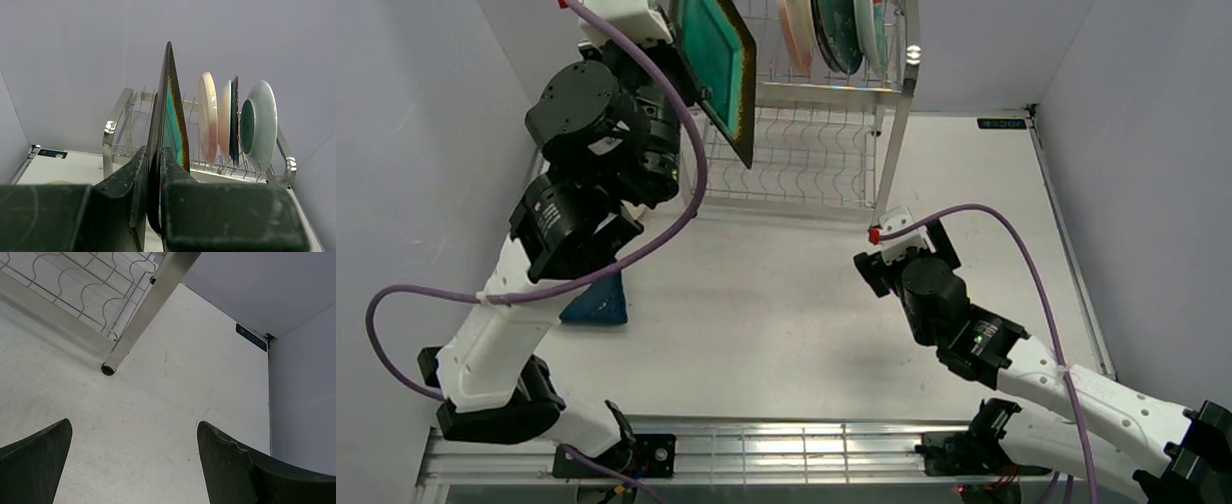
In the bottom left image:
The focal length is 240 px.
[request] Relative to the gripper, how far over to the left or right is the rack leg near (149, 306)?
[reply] About 12mm right.
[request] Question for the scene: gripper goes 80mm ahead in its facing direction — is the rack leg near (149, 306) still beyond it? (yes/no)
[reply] yes
